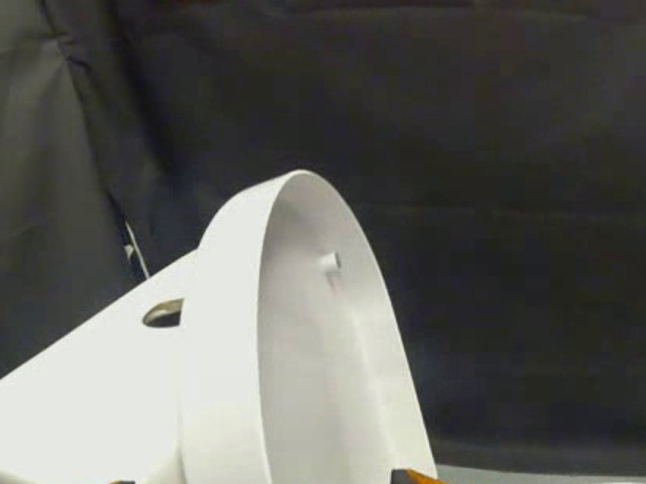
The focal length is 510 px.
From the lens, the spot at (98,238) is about 105cm away.
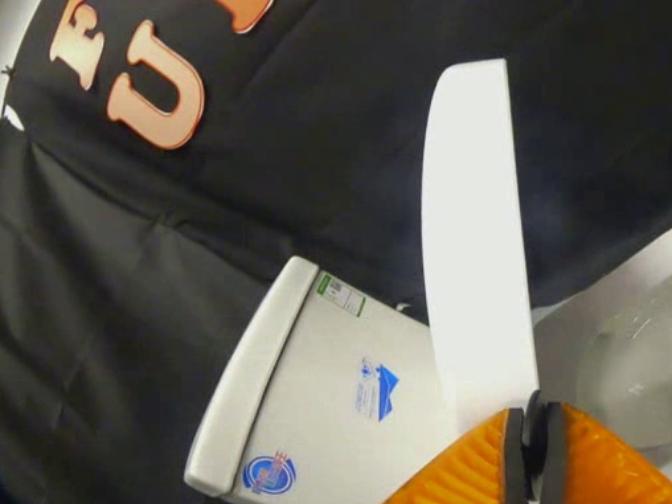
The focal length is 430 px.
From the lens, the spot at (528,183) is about 96cm away.
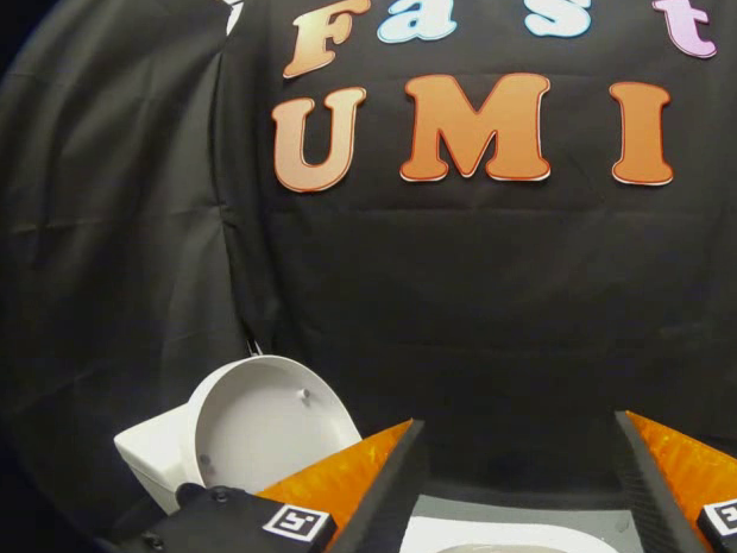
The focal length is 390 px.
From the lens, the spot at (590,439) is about 92cm away.
